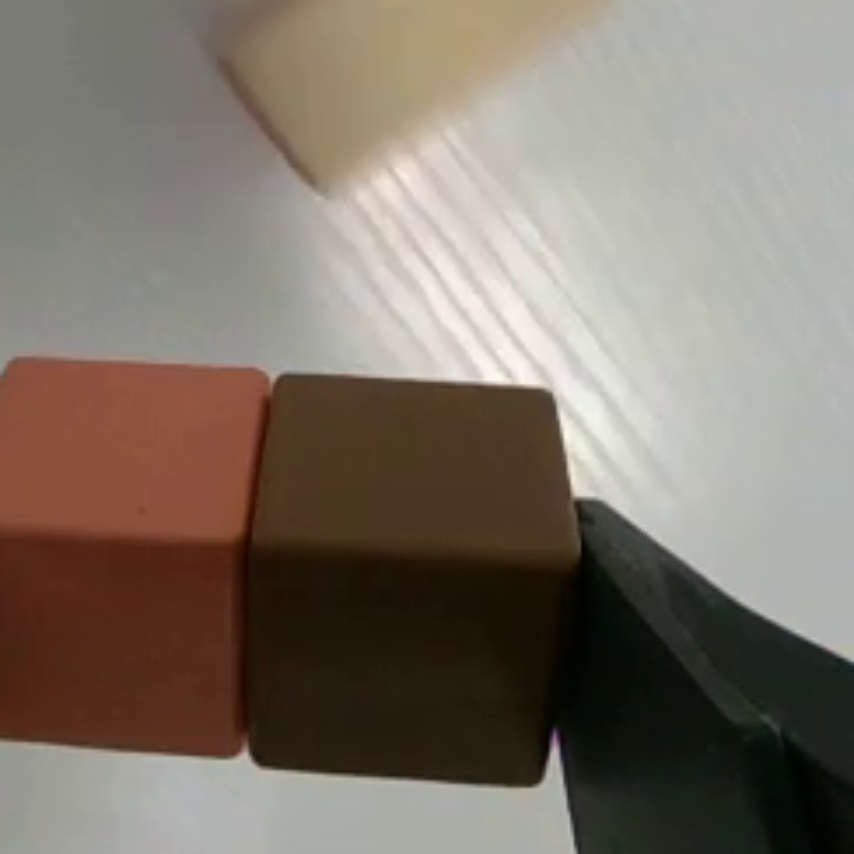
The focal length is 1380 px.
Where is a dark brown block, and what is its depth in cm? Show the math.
Position in the image: (418, 519)
Edge pixels: (400, 774), (425, 383)
Span in pixels = sqrt((425 - 400)^2 + (774 - 383)^2) = 392 px
True span: about 3.9 cm
Distance = focal length * true span / span in pixels = 1380 * 3.9 / 392 = 13.7 cm
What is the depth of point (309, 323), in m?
0.282
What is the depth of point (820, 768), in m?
0.076
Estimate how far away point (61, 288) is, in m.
0.277
